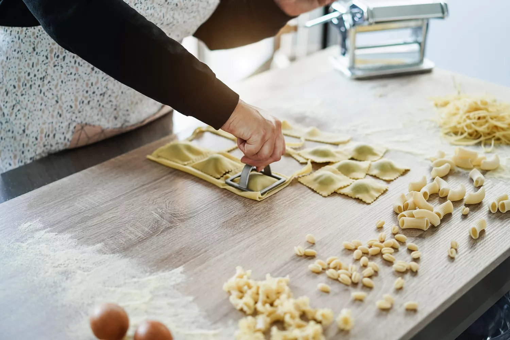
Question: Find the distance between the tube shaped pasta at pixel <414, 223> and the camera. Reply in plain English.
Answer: The camera sees the tube shaped pasta at pixel <414, 223> at a depth of 0.867 m.

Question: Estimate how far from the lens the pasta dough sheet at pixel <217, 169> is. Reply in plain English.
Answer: In camera coordinates, the pasta dough sheet at pixel <217, 169> has a depth of 0.996 m.

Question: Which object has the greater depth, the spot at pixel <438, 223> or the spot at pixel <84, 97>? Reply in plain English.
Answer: In terms of distance to the camera, between the spot at pixel <438, 223> and the spot at pixel <84, 97> the larger belongs to the spot at pixel <84, 97>.

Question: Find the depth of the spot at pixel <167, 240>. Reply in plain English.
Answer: The spot at pixel <167, 240> lies at roughly 0.860 m from the camera.

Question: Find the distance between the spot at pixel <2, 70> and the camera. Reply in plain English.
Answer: The estimated depth of the spot at pixel <2, 70> from the camera is 1.005 m.

